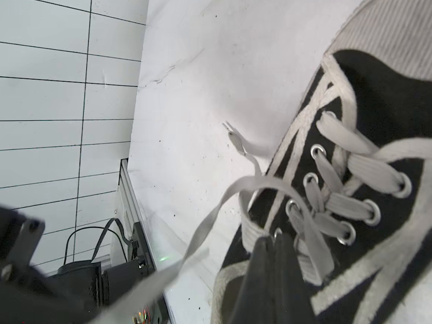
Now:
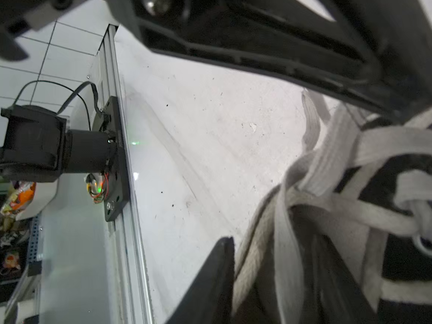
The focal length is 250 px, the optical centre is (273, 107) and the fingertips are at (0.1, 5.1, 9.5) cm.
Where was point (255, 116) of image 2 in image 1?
[231, 201]
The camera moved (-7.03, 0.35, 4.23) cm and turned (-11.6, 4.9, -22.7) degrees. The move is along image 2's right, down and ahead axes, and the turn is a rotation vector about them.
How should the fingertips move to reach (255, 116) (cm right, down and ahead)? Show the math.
Match in image 1: (231, 201)
Lens distortion: small
Without the rotation = (231, 201) rotated by (11.6, -4.9, 22.7) degrees = (189, 123)
Shift in x = 189 - 255 = -66 px
Pixels from centre = 189 - 273 = -84 px
Depth = (focal length * move right - pixels from centre * move ahead) / shift = (250 * (-7.03) - (-84) * 4.23) / (-66) = (-1757.5 - (-355.32)) / (-66) = -1402.18 / (-66) = 21.2 cm
Right of the camera = (x - centre x) * depth / focal length = (255 - 273) * 21.2 / 250 = -1.5 cm
Down from the camera = (y - centre y) * depth / focal length = (116 - 107) * 21.2 / 250 = 0.8 cm
From the fingertips = (right, down, depth) - fingertips = (-1.5, 0.8, 21.2) - (0.1, 5.1, 9.5) = (-1.6, -4.3, 11.7) cm
If I closed now, would that point be between the fingertips? no
